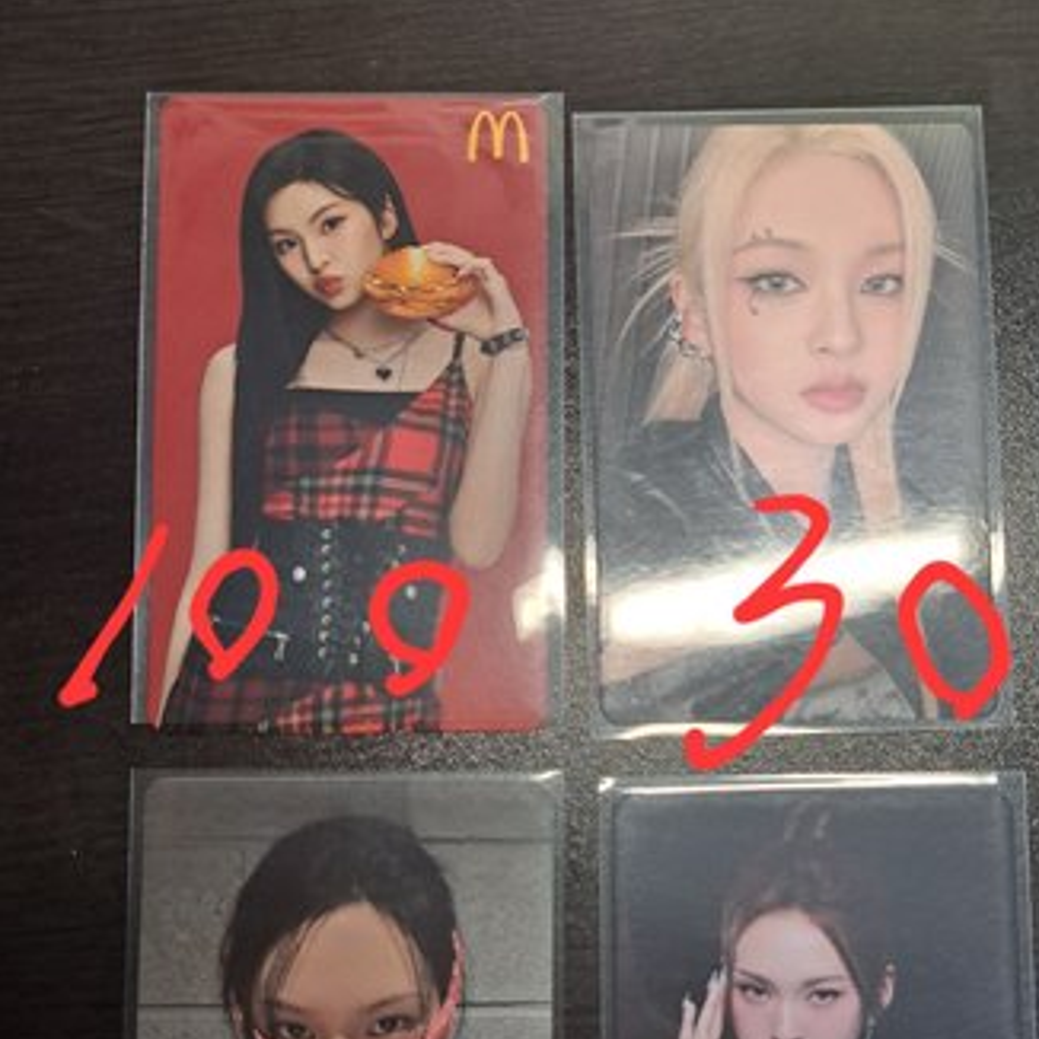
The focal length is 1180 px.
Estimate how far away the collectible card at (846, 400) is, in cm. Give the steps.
Edges: (791, 110), (791, 729)
Physical size ≈ 8.7 cm
Apparent size = 729 − 110 = 619 px
Distance from the camera = focal length × physical size ÷ apparent size = 1180 × 8.7 ÷ 619 = 16.6 cm
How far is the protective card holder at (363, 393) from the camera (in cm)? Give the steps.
Edges: (347, 95), (347, 736)
Physical size ≈ 8.9 cm
Apparent size = 736 − 95 = 641 px
Distance from the camera = focal length × physical size ÷ apparent size = 1180 × 8.9 ÷ 641 = 16.4 cm
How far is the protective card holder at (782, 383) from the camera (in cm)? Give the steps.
Edges: (789, 113), (789, 729)
Physical size ≈ 8.7 cm
Apparent size = 729 − 113 = 616 px
Distance from the camera = focal length × physical size ÷ apparent size = 1180 × 8.7 ÷ 616 = 16.7 cm
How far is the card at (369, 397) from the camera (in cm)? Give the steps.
Edges: (348, 94), (348, 733)
Physical size ≈ 8.9 cm
Apparent size = 733 − 94 = 639 px
Distance from the camera = focal length × physical size ÷ apparent size = 1180 × 8.9 ÷ 639 = 16.4 cm
